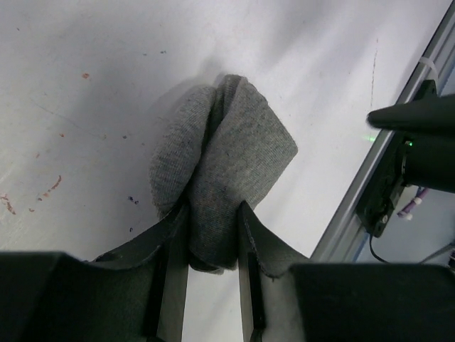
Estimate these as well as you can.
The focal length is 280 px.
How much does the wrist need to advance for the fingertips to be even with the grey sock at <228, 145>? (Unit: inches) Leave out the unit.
0.5
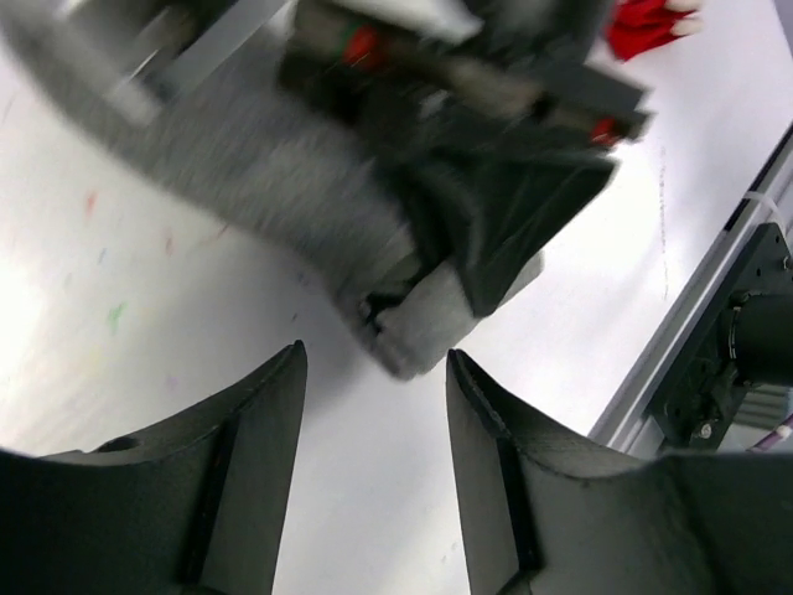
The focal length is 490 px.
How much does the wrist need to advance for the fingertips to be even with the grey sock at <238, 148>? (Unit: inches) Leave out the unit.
3.2
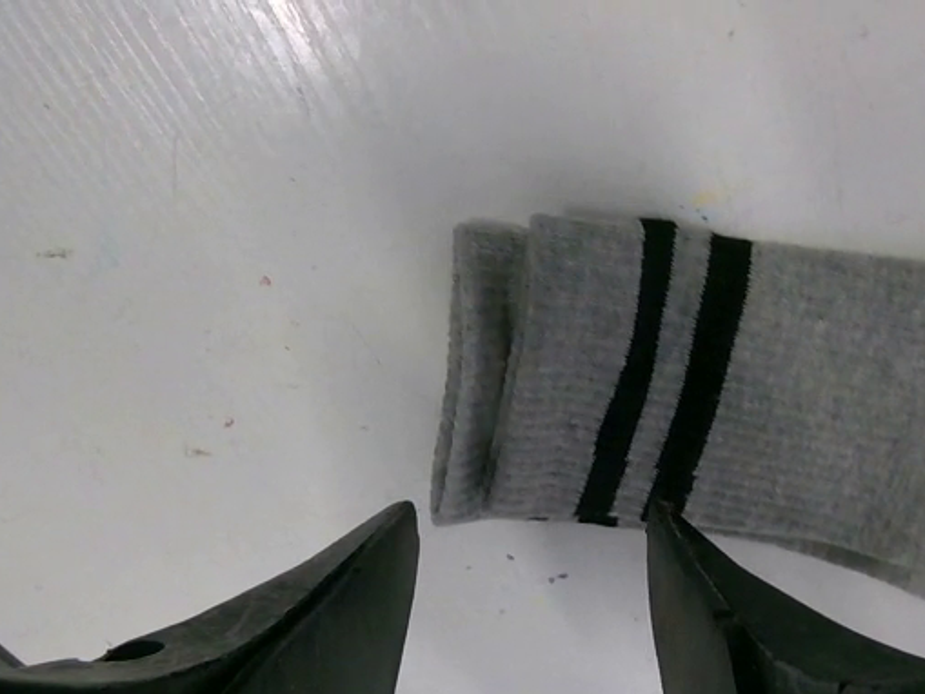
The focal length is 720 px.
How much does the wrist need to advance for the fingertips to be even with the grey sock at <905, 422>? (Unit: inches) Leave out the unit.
1.6
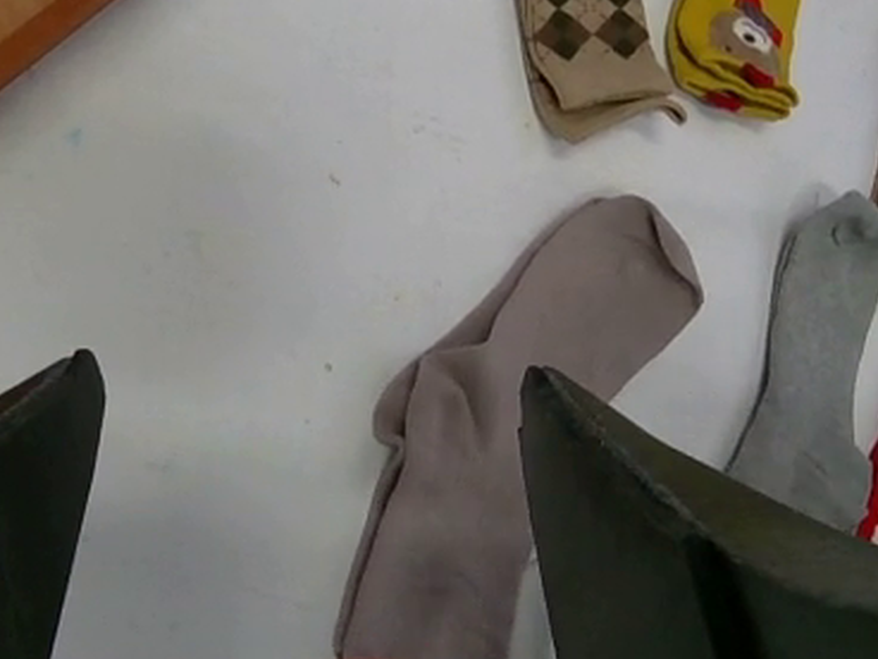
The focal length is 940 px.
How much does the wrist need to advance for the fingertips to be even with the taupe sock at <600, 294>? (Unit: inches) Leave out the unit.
7.4
